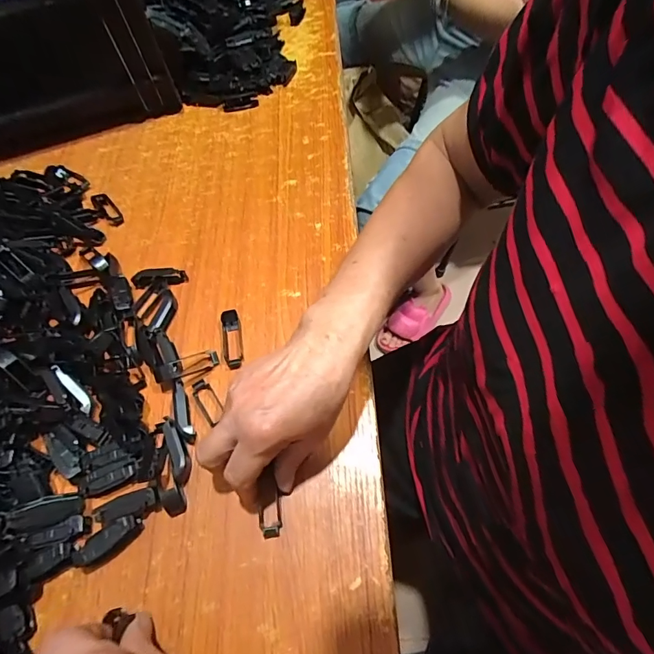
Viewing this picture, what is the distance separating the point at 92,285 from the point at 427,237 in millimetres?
349

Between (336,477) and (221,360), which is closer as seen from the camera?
(336,477)

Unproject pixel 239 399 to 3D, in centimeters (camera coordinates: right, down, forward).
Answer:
(-6.1, 5.0, 29.6)

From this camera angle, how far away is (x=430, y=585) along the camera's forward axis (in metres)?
0.790

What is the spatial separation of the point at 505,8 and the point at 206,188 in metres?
0.505

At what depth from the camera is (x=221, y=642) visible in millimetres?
297

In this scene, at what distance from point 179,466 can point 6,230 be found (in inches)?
13.14

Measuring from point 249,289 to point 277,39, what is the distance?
426 millimetres

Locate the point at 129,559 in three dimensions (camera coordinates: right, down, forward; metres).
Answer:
(-0.151, 0.177, 0.326)

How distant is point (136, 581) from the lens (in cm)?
31.8

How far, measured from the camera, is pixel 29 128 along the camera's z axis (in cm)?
54.5

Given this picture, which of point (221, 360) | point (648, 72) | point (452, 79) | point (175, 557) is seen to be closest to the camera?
point (648, 72)

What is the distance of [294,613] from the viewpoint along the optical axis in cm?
29.9

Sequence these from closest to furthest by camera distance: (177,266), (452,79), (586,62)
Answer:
(586,62), (177,266), (452,79)

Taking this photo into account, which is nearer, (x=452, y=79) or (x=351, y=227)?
(x=351, y=227)

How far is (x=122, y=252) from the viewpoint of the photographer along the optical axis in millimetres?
474

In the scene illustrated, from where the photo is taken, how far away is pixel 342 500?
33.3 cm

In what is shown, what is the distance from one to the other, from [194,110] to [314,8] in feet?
0.890

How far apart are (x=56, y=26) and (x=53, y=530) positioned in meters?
0.512

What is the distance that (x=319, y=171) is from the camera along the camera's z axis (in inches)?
19.98

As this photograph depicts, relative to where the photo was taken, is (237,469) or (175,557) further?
(175,557)

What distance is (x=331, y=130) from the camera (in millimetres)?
534

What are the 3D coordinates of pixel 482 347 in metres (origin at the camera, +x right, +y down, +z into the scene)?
(0.100, 0.013, 0.276)
